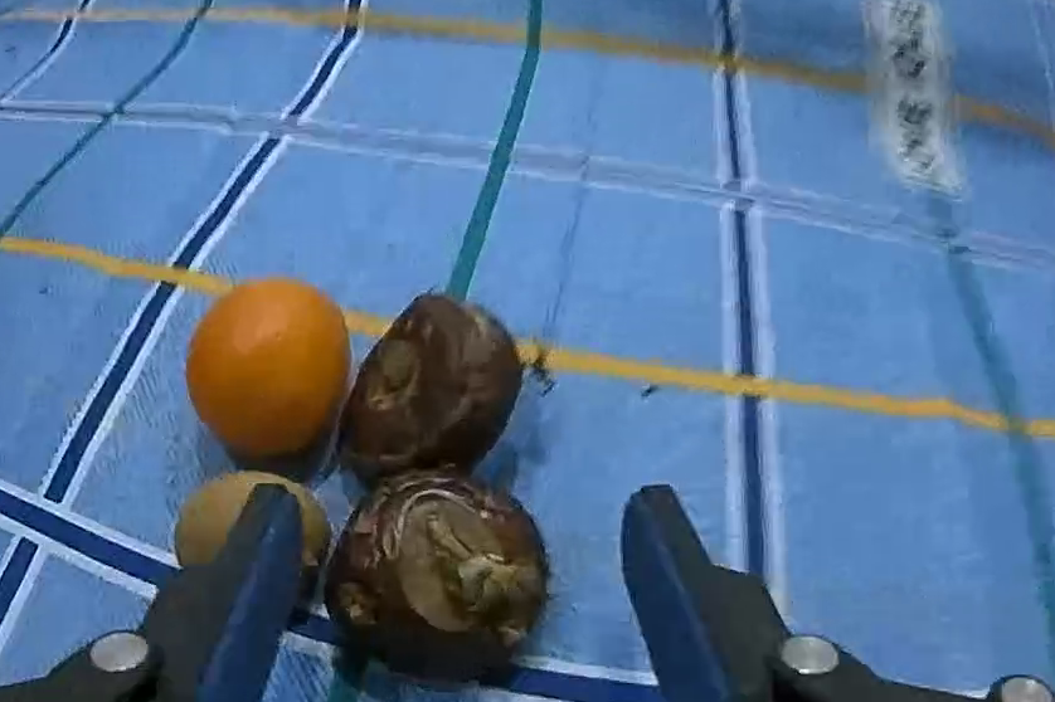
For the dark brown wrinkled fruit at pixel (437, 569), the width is 3.7 cm.
